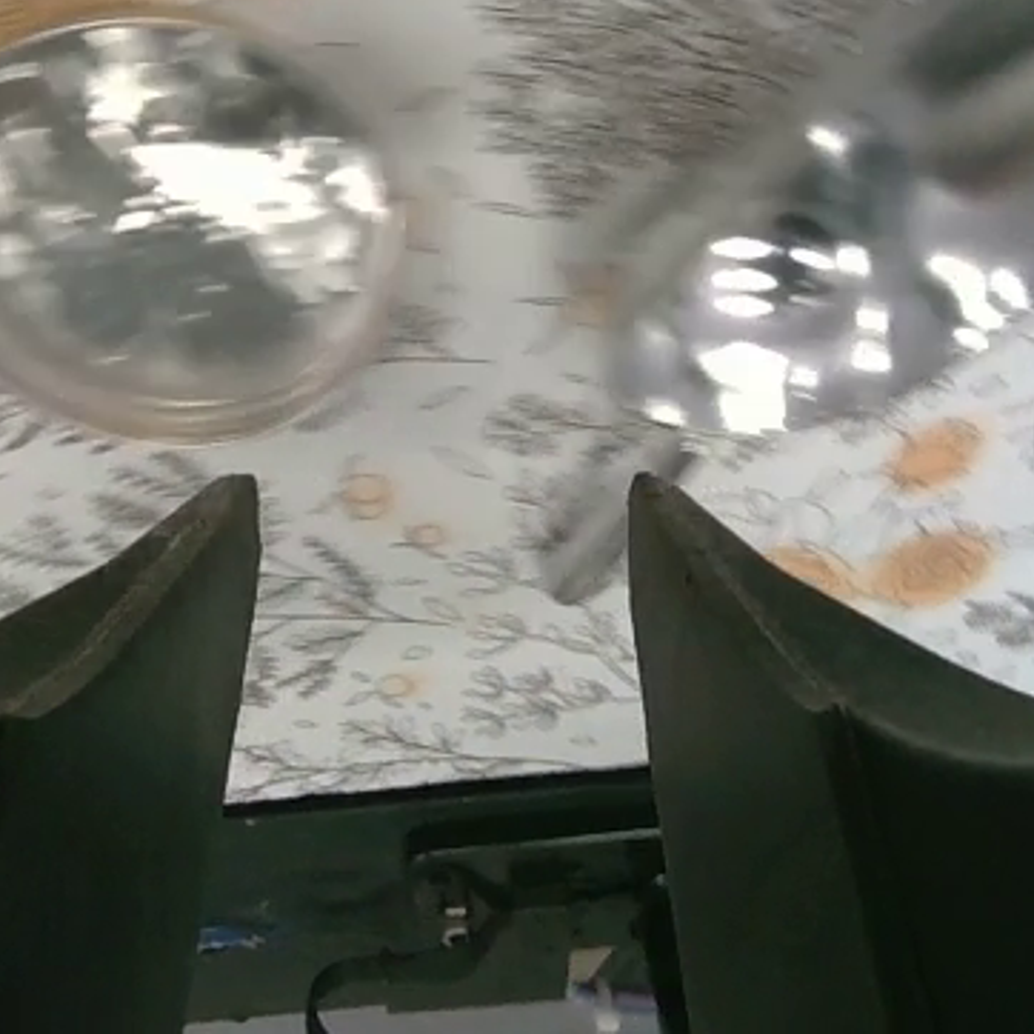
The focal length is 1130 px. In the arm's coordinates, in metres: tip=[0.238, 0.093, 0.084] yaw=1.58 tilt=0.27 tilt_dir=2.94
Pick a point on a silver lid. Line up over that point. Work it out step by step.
Silver lid: at (149, 221)
Going straight down, the gripper lands at: (423, 232)
Gap right in the picture ≈ -0.050 m
Gap up in the picture ≈ 0.004 m
Picture right, in the arm's axes = (cos(yaw), sin(yaw)) = (cos(1.58), sin(1.58)) = (-0.009, 1.000)
Picture up, in the arm's axes = (-sin(yaw), cos(yaw)) = (-1.000, -0.009)
Move = gap right * picture right + gap up * picture up = -0.050 * (-0.009, 1.000) + 0.004 * (-1.000, -0.009) = (-0.004, -0.050) m
Goal = tip + move = (0.238, 0.093) + (-0.004, -0.050) = (0.234, 0.043) m
Length of the move = sqrt((-0.004)^2 + (-0.050)^2) = 0.050 m
Lined up already (within 0.02 m)? 0.050 >= 0.02, so no
